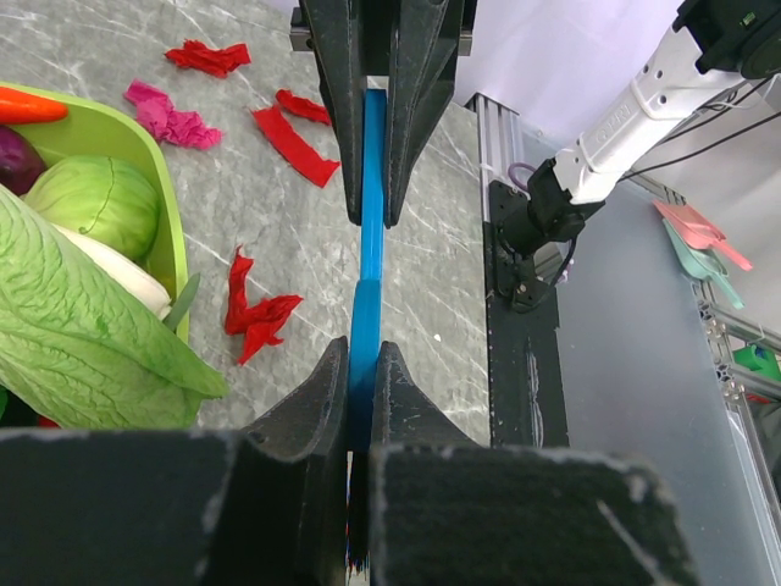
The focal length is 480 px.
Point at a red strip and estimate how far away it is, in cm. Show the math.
Location: (319, 170)
Endpoints: (257, 110), (329, 178)
Span in pixels = sqrt((329 - 257)^2 + (178 - 110)^2) = 99 px
Physical span: about 11.3 cm
Depth = focal length * physical span / span in pixels = 480 * 11.3 / 99 = 54.8 cm
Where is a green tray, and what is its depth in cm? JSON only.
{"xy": [95, 128], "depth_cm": 39.2}
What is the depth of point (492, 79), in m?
0.79
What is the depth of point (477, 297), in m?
0.61
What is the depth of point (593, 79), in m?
0.78
